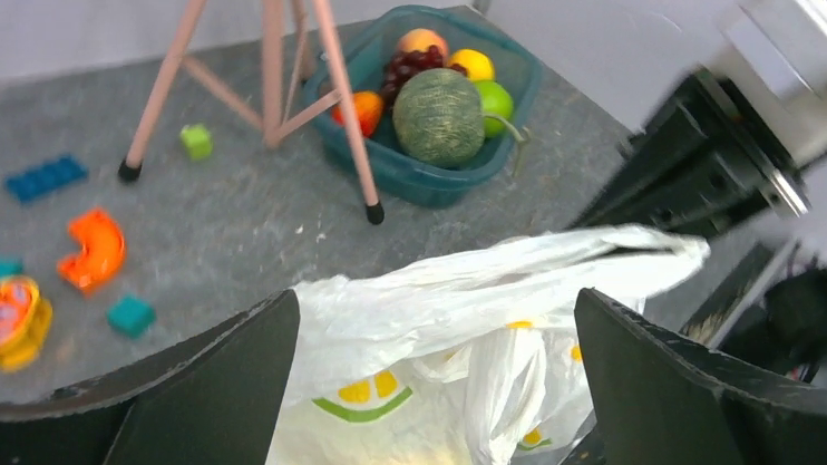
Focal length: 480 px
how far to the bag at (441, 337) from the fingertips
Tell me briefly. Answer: 2.9 inches in a straight line.
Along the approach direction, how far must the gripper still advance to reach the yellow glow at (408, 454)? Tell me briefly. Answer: 0.7 inches or so.
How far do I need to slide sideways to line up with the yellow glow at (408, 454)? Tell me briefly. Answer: Estimate: 0.9 inches left.
